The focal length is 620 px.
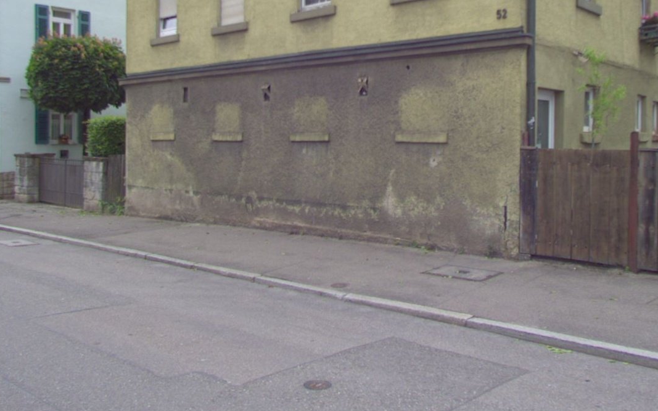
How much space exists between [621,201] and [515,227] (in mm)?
1354

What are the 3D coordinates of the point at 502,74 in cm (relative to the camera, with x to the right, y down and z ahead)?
(230, -168, 799)

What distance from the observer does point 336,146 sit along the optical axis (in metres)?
10.0

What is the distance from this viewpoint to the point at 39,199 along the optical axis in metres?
18.1

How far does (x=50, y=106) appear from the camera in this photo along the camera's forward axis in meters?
18.0

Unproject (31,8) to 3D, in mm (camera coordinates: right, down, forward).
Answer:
(-9620, -6171, 19398)

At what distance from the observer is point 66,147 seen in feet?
68.0

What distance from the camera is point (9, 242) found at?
1118cm

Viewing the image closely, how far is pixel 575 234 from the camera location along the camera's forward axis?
7606mm

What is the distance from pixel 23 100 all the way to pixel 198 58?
10263mm

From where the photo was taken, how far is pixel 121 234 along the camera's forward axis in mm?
11588

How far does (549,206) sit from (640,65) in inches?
228

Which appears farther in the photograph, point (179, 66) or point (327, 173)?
point (179, 66)

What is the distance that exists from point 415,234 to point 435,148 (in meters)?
1.28

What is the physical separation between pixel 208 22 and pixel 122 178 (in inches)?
187

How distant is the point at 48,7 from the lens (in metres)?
19.8

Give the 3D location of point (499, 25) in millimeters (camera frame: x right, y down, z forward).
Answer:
(2276, -2326, 7982)

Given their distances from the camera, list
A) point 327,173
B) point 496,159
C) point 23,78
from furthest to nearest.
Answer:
1. point 23,78
2. point 327,173
3. point 496,159

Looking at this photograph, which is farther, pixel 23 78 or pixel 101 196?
pixel 23 78

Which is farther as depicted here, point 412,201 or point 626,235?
point 412,201

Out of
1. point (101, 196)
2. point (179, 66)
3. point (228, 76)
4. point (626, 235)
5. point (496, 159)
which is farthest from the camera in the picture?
point (101, 196)

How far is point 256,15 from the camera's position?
11085 mm

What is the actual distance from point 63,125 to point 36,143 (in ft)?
3.69
